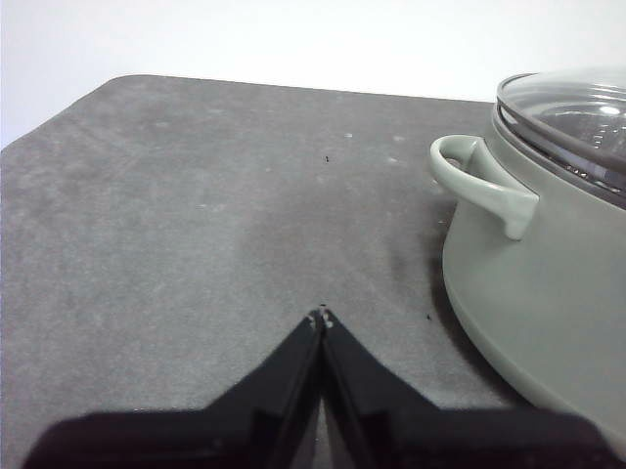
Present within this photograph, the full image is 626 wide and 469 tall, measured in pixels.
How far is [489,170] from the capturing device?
23.4 centimetres

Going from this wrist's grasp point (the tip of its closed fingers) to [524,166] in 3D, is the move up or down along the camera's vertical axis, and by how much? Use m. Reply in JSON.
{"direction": "up", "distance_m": 0.060}

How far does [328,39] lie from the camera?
69.2cm

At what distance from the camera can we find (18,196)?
39.2 centimetres

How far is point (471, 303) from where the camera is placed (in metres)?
0.257

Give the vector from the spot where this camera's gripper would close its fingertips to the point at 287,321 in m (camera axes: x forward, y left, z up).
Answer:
(0.160, 0.022, -0.030)

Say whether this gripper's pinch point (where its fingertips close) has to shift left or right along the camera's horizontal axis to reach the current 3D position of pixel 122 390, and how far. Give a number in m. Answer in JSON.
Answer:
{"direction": "left", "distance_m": 0.107}

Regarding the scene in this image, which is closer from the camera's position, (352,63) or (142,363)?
(142,363)

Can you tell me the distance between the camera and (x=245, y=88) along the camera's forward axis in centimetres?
71.1

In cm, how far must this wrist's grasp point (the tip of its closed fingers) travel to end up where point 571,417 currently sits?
8.3

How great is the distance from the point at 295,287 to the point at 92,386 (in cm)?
13.9

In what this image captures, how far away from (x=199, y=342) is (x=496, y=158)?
20.1cm

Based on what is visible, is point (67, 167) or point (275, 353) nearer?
point (275, 353)

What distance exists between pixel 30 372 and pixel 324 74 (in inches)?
23.90

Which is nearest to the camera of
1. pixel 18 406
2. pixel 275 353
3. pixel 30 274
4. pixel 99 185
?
pixel 275 353

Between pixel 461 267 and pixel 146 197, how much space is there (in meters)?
0.286

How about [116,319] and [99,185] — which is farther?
[99,185]

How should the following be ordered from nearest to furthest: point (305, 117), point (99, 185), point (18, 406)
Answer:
1. point (18, 406)
2. point (99, 185)
3. point (305, 117)

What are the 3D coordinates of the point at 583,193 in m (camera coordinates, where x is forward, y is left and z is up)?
(0.185, -0.109, 0.017)

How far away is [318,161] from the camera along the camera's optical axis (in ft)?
1.648

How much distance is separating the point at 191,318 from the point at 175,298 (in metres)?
0.023

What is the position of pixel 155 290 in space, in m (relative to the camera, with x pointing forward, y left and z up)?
(0.307, 0.114, -0.038)

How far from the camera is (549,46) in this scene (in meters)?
0.690

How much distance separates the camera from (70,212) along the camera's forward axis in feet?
1.240

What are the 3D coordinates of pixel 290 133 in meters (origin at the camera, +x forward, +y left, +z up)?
(0.567, 0.039, 0.130)

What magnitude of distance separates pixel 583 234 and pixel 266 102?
54.9cm

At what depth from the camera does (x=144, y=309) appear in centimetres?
29.1
